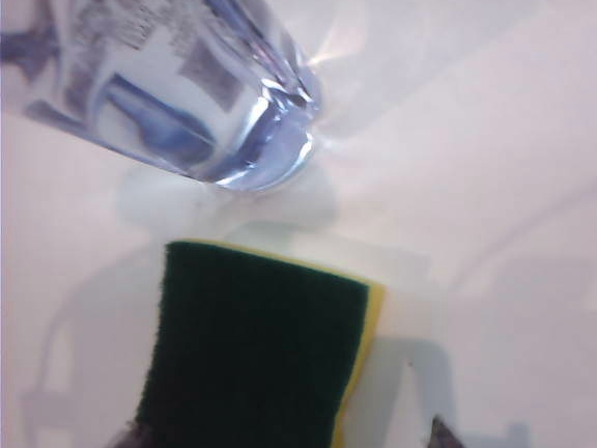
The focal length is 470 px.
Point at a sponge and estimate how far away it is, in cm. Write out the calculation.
Pixel: (263, 338)
Endpoints: (152, 361), (348, 397)
Span in the image = √((348 - 152)² + (397 - 361)²) = 199 px
Physical span ≈ 6.6 cm
Distance from the camera = focal length × physical span / span in the image = 470 × 6.6 / 199 = 15.6 cm
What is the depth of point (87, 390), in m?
0.20
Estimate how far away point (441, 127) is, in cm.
16.6
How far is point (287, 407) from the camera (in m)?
0.15
